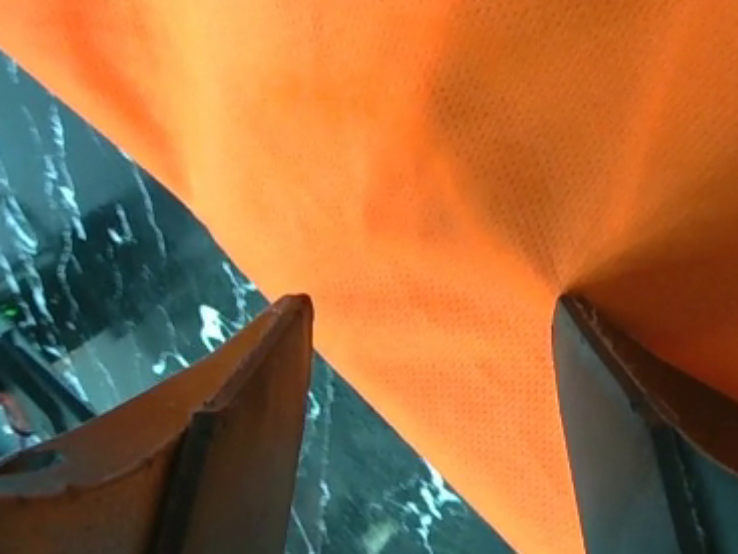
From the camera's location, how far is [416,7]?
0.121 metres

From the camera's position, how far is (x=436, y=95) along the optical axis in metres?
0.128

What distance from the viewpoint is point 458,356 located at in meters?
0.166

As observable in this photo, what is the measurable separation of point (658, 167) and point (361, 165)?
0.062 metres

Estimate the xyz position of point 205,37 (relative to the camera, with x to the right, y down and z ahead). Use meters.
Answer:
(-0.035, -0.052, 0.170)

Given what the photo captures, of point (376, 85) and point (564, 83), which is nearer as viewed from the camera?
point (564, 83)

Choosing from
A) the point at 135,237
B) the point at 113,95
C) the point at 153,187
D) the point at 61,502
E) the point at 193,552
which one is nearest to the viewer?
the point at 61,502

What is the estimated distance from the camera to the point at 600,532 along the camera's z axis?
112 mm

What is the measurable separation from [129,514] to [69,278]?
335 mm

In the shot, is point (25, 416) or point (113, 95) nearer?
point (113, 95)

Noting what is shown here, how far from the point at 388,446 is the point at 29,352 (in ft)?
1.197

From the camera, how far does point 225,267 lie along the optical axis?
25.4 cm

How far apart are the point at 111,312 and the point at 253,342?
259mm

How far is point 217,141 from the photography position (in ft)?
0.608

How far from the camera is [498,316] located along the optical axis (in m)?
0.153

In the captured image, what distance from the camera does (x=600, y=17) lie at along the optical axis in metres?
0.102

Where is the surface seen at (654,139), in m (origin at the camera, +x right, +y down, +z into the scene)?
(0.040, -0.019, 0.106)

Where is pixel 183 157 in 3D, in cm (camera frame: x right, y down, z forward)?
(-4.8, -3.1, 20.7)

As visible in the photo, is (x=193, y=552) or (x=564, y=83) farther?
(x=564, y=83)

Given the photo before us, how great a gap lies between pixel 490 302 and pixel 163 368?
0.758ft

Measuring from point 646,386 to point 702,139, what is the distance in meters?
0.033

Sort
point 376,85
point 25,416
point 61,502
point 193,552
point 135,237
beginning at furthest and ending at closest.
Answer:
point 25,416 → point 135,237 → point 376,85 → point 193,552 → point 61,502

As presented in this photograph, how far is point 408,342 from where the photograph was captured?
174 mm
